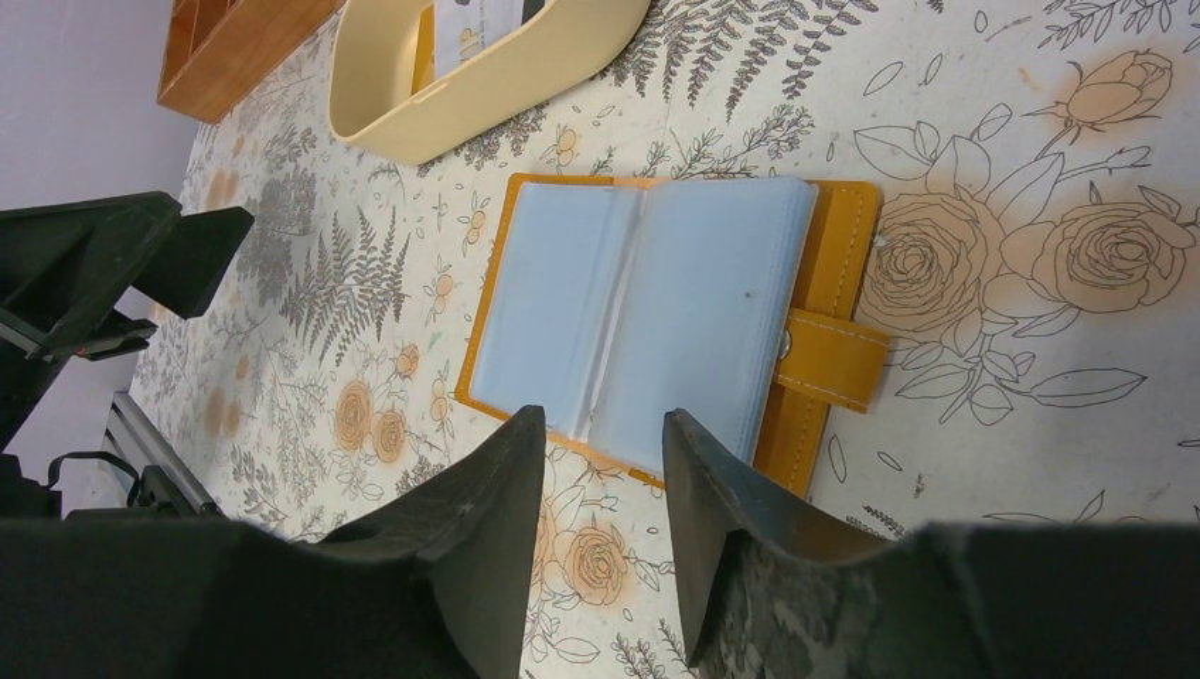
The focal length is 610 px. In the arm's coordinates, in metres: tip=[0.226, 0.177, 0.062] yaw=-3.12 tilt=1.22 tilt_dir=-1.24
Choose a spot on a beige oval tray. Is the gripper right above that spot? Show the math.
Beige oval tray: pixel (402, 120)
Going straight down, the gripper lands at: (723, 437)
Gap right in the picture ≈ -0.137 m
Gap up in the picture ≈ 0.151 m
Picture right, in the arm's axes = (cos(yaw), sin(yaw)) = (cos(-3.12), sin(-3.12)) = (-1.000, -0.022)
Picture up, in the arm's axes = (-sin(yaw), cos(yaw)) = (0.022, -1.000)
Move = gap right · picture right + gap up · picture up = -0.137 · (-1.000, -0.022) + 0.151 · (0.022, -1.000) = (0.140, -0.148) m
New position = tip + move = (0.226, 0.177) + (0.140, -0.148) = (0.366, 0.029) m
Length of the move = √(0.140² + (-0.148)²) = 0.204 m
Lined up (within 0.02 m)? 0.204 ≥ 0.02, so no
